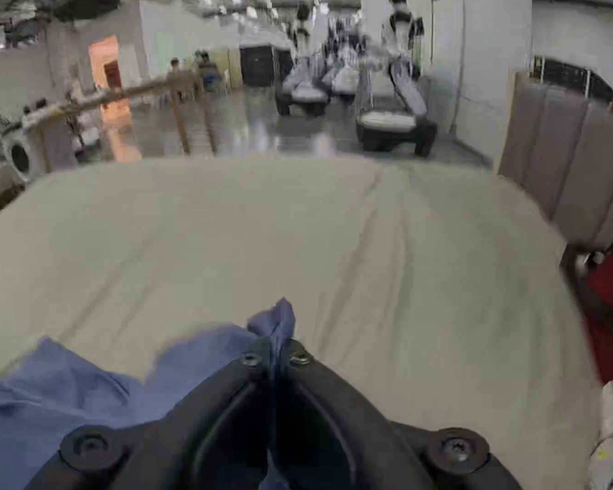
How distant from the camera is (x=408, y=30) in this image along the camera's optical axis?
1.428 meters

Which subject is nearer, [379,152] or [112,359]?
[112,359]

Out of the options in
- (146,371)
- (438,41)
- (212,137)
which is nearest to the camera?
(146,371)

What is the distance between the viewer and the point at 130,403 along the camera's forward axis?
0.179 m

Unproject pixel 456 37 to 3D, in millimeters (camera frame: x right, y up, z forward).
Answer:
(1803, 2292, 2003)

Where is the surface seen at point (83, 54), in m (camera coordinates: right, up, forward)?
(-5.921, 5.230, 3.872)

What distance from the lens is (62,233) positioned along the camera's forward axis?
447 millimetres

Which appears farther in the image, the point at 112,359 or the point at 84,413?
the point at 112,359

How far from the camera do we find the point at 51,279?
1.080 feet

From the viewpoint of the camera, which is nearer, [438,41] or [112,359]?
[112,359]

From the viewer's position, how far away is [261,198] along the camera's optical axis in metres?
0.566

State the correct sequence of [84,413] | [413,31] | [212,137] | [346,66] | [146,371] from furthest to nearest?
[346,66] → [212,137] → [413,31] → [146,371] → [84,413]

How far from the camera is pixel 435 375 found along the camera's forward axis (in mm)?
258

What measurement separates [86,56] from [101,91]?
6186 millimetres

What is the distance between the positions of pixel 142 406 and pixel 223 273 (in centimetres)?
23.0

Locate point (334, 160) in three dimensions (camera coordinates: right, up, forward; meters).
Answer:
(0.089, 0.254, 0.758)

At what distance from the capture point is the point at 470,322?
12.28 inches

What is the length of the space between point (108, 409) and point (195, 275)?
236mm

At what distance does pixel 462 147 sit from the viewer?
2.487 metres

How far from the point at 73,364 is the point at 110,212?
0.456 m

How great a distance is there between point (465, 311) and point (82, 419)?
0.481 metres

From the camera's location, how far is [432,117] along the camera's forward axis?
3.025m

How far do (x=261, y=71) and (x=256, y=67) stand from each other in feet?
0.681
